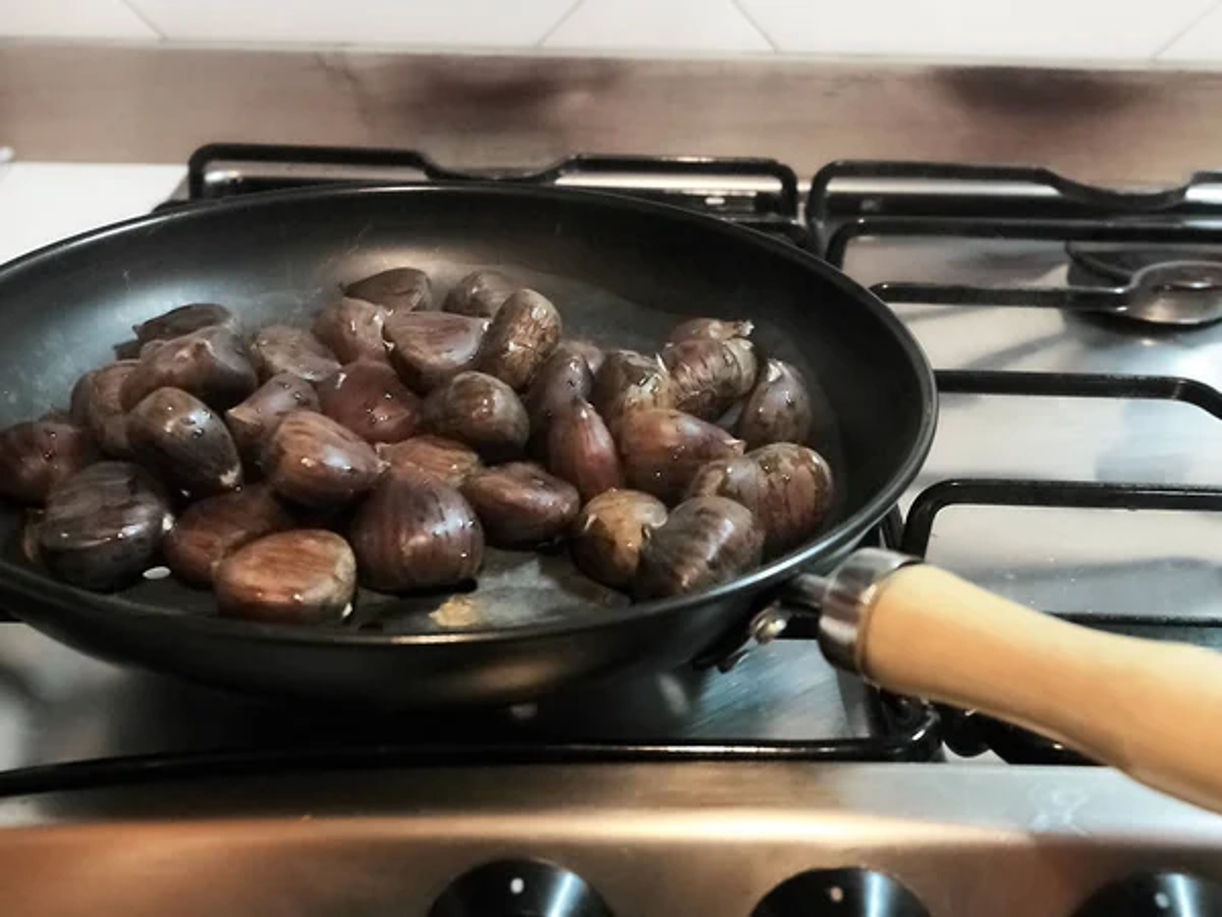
> how far away is the scored chestnut shell at (x=288, y=579) from the camera in this shot
Answer in a sentence.
In camera coordinates, the scored chestnut shell at (x=288, y=579) has a depth of 49.2 cm.
> What is the depth value of the surface at (x=840, y=769)? Answer in a sentence.
Looking through the camera, the surface at (x=840, y=769) is about 46.8 cm away.
> The surface at (x=196, y=638) or the surface at (x=1198, y=534): which one is farther away from the camera? Answer in a sentence.
Seen from the camera, of the surface at (x=196, y=638) and the surface at (x=1198, y=534) the further one is the surface at (x=1198, y=534).
> How distant is the scored chestnut shell at (x=288, y=579) from the surface at (x=1198, y=534)? Answer in a sentence.
The direct distance between the surface at (x=1198, y=534) and the scored chestnut shell at (x=288, y=579) works out to 27.0 cm.
> If you measured straight from the surface at (x=840, y=769) to the surface at (x=196, y=638) with a ruler, what would you get? Answer in a sentence.
Going straight from the surface at (x=840, y=769) to the surface at (x=196, y=638) covers 15.2 cm.
> In this picture, how far from the camera is the surface at (x=884, y=396)? Answer in a sentence.
The range from the camera to the surface at (x=884, y=396) is 58.1 cm.
